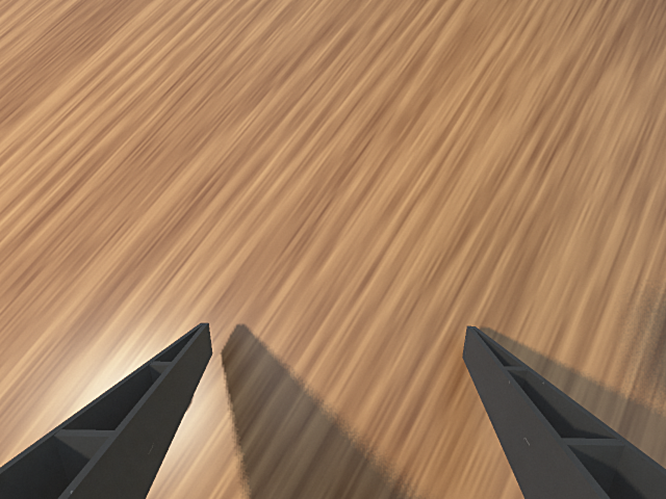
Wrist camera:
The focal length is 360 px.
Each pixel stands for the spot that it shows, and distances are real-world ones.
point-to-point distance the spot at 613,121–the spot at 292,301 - 6.9 inches
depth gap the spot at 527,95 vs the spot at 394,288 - 1.3 inches
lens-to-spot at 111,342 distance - 5.7 inches
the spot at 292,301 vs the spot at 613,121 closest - the spot at 292,301
